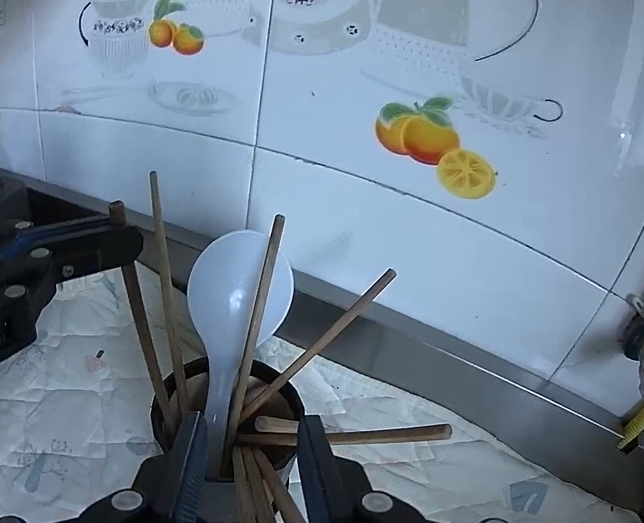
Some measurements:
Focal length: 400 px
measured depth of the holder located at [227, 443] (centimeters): 26.0
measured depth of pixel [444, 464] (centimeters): 34.5
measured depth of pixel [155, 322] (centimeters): 42.9
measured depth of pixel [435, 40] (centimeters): 25.5
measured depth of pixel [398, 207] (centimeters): 32.9
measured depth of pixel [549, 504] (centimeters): 31.1
